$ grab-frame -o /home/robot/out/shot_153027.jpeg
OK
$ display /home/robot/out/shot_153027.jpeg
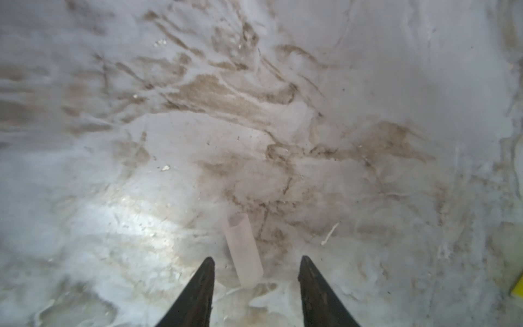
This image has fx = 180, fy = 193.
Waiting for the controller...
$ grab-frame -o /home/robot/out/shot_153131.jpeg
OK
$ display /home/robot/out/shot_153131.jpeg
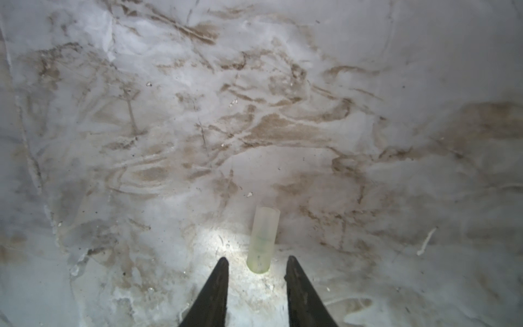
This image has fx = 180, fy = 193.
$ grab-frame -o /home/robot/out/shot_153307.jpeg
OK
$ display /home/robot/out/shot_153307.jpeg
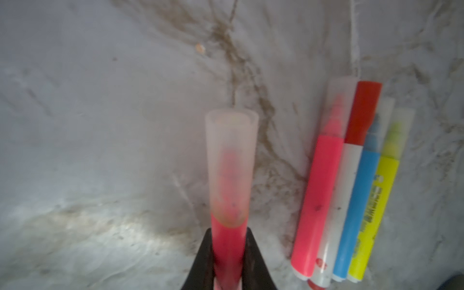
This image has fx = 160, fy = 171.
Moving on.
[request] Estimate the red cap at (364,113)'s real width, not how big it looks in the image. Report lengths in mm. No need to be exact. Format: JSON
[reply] {"result_mm": 16}
